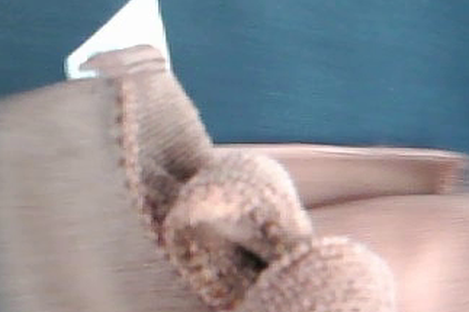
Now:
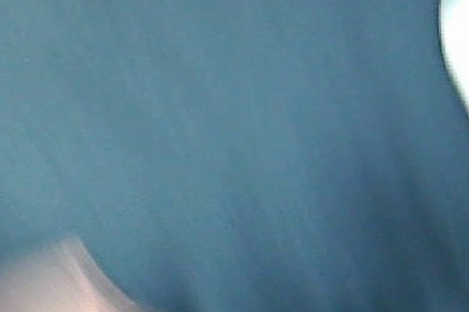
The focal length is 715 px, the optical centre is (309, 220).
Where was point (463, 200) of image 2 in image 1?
out of view
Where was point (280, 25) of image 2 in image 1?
out of view
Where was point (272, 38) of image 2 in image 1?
out of view
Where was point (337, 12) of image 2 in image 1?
out of view
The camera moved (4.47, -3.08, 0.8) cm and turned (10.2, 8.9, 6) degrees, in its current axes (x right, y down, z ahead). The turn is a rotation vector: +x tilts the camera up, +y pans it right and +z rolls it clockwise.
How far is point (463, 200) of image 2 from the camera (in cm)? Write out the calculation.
Same point in image 1: out of view, so can't triangulate
Depth by eye ≈ 41.7 cm
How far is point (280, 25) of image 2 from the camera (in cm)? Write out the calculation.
Same point in image 1: out of view, so can't triangulate
Depth by eye ≈ 36.7 cm
